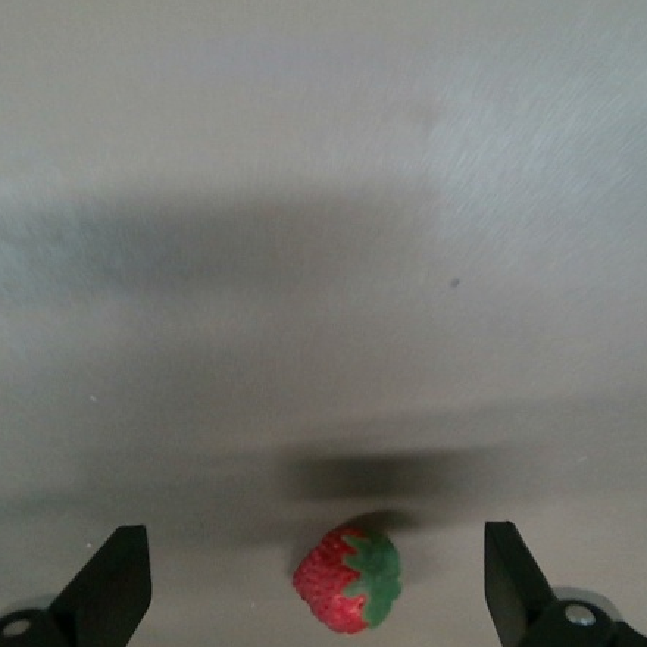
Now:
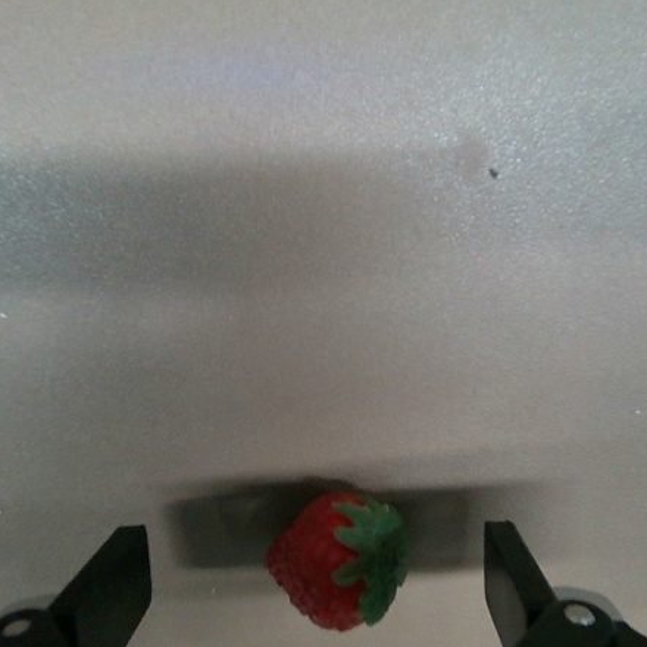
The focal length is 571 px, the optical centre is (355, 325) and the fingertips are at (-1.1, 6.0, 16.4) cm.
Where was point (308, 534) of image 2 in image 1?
[322, 561]
